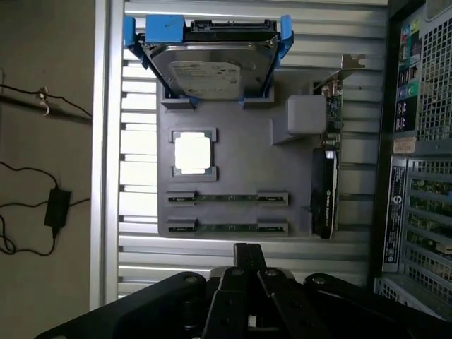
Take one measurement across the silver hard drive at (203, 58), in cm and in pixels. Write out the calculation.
Actual span ≈ 11.1 cm
Edge pixels: (139, 58), (281, 59)
Span in the image = sqrt((281 - 139)^2 + (59 - 58)^2) = 142 px
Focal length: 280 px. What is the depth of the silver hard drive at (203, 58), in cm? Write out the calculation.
Depth = focal length * actual span / span in the image = 280 * 11.1 / 142 = 21.9 cm
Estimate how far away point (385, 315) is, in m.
0.083
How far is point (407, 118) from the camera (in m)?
0.304
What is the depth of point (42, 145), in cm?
119.4
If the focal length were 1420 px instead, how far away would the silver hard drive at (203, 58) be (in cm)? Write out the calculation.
Depth = focal length * actual span / span in the image = 1420 * 11.1 / 142 = 111.0 cm
